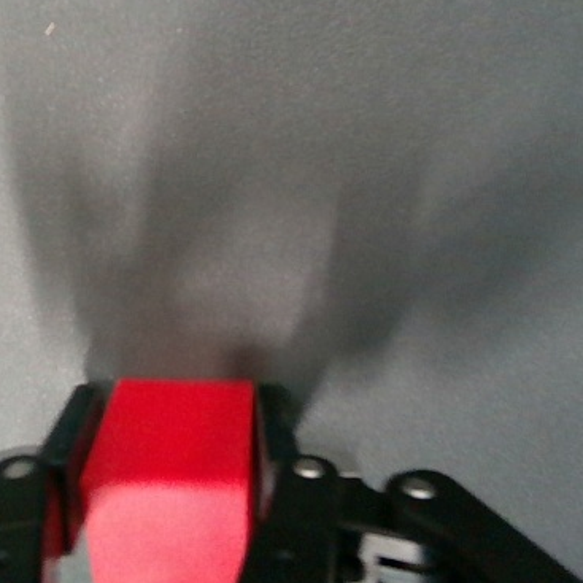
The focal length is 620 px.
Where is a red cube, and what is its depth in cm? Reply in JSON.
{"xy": [167, 464], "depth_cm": 12.5}
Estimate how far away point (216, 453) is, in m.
0.13
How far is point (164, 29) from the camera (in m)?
0.13
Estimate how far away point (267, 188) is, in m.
0.14
